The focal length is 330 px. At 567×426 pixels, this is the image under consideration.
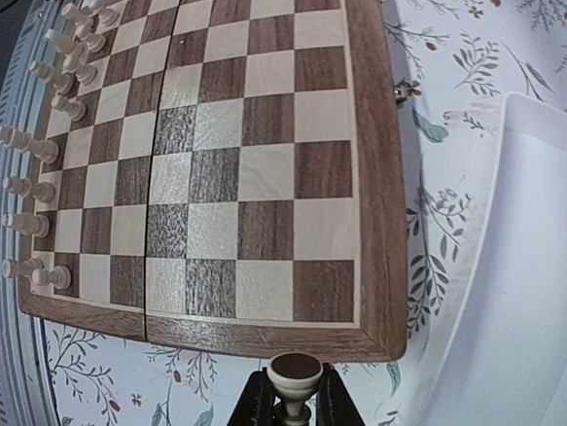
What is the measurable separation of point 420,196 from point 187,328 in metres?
0.15

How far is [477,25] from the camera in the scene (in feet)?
0.60

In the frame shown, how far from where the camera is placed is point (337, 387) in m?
0.08

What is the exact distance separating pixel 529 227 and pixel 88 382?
32.9 cm

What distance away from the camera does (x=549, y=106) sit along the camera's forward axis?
5.20 inches

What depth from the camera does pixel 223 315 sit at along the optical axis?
166 millimetres

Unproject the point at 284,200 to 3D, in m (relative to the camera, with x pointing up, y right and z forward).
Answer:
(0.006, 0.000, 0.169)

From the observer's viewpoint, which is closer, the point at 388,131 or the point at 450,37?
the point at 388,131

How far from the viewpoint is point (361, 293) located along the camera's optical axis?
6.07 inches

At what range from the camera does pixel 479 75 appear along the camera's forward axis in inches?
7.07

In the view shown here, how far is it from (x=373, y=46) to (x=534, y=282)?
0.17 m

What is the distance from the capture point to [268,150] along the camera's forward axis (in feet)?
0.57

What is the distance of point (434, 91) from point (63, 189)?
26.4 cm

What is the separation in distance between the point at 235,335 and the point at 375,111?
139 millimetres

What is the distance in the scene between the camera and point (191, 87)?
193 mm

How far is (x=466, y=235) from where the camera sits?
0.551ft

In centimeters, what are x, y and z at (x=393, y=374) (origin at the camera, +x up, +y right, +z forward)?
(-9.2, 6.2, 16.6)

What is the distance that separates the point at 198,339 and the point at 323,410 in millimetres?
115

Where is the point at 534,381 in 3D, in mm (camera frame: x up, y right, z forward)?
(-102, 151, 142)

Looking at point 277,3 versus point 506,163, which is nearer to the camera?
point 506,163

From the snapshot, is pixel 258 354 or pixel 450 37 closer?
pixel 258 354
